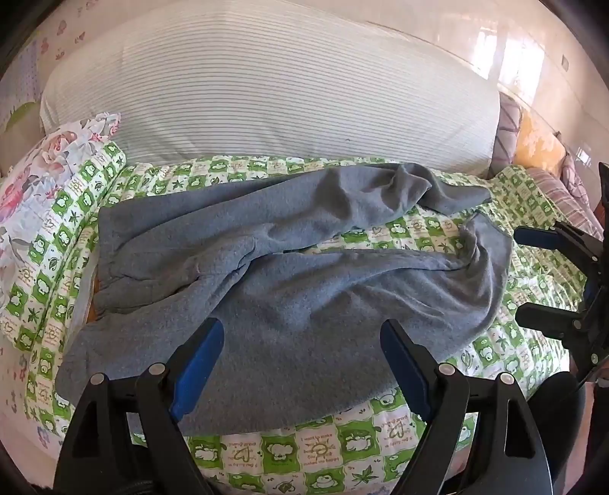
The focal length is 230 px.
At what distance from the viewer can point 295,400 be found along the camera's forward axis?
0.178 metres

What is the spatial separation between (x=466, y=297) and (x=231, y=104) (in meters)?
0.565

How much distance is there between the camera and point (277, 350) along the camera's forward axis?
0.207m

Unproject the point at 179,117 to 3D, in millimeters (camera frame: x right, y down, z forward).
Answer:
(-283, -327, 423)

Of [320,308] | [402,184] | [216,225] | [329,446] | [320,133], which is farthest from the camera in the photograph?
[320,133]

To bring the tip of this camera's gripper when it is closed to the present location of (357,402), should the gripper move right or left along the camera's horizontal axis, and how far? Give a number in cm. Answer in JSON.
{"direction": "right", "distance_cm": 4.9}

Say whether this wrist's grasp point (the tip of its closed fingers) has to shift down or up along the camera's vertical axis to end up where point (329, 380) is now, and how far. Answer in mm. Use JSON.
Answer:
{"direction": "down", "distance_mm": 74}

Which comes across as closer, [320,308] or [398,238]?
[320,308]

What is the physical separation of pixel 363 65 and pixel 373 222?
38.4 centimetres

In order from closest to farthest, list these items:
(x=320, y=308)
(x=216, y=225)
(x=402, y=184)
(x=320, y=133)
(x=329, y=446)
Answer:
(x=329, y=446) < (x=320, y=308) < (x=216, y=225) < (x=402, y=184) < (x=320, y=133)

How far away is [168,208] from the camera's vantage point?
292 mm

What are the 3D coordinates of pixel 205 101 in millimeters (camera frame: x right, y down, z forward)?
(-213, -349, 409)

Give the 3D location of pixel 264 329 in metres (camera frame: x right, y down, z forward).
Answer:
(-0.036, 0.069, 0.218)

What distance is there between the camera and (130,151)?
0.448 meters

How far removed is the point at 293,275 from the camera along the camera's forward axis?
25.6cm

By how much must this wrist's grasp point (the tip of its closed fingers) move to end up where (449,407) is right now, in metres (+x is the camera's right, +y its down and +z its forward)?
(0.045, 0.010, -0.080)

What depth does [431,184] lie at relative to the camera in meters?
0.387

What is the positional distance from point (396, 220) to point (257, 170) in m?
0.279

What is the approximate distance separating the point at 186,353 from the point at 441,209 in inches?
17.83

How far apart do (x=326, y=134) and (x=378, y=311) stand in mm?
453

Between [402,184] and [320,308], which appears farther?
[402,184]

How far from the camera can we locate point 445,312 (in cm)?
21.9

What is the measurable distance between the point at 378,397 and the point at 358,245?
0.194 meters

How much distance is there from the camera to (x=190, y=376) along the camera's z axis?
0.239 ft

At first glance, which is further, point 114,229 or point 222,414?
point 114,229

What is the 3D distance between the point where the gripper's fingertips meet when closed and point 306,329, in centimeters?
9.6

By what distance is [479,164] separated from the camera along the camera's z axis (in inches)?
21.85
